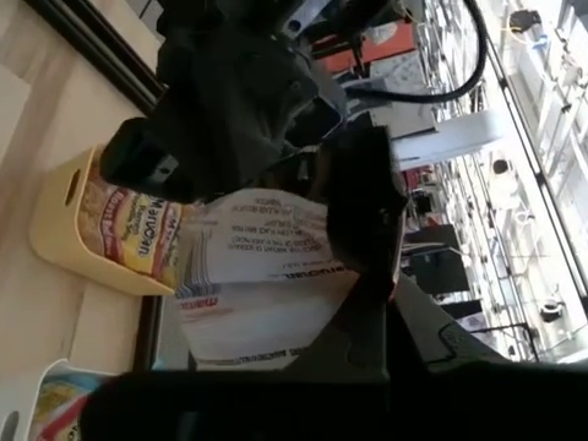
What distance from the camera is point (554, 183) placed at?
4.064 metres

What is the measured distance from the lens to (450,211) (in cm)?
483.4

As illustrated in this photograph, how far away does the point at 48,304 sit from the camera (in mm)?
457

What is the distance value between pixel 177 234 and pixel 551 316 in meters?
4.674

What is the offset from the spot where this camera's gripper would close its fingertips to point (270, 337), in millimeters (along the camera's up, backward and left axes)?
(-14, -6, 29)

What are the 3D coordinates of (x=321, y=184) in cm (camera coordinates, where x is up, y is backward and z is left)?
(1.0, -11.0, -0.8)

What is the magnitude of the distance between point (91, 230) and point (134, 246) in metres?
0.056

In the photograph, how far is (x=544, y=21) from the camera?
3.827m

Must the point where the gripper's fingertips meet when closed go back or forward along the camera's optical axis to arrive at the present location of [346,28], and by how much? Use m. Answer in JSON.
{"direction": "forward", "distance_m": 0.105}

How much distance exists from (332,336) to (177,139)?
6.56 inches

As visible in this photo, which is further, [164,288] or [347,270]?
[164,288]

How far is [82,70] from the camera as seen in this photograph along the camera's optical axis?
0.572 meters

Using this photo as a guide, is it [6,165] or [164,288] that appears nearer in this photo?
[6,165]

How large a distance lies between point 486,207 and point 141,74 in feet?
15.475

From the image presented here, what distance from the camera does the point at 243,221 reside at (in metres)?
0.117

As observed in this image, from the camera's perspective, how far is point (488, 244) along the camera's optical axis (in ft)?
14.762

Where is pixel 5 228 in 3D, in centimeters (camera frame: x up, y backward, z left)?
(-0.8, -43.2, 29.2)

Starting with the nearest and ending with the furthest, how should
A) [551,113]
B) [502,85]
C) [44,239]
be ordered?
1. [44,239]
2. [551,113]
3. [502,85]

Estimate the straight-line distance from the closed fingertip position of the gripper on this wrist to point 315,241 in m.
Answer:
0.021

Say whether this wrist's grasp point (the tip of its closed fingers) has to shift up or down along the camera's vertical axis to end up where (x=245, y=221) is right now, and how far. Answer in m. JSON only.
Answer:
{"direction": "up", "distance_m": 0.019}

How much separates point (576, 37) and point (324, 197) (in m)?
4.491

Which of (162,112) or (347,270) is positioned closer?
(347,270)

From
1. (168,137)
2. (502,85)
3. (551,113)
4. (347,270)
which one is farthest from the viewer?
(502,85)

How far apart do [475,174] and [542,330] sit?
1969mm

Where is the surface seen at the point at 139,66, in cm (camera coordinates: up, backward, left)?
(24.7, -66.4, 24.7)

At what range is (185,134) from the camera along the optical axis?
20.8 centimetres

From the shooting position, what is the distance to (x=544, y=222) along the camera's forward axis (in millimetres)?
4101
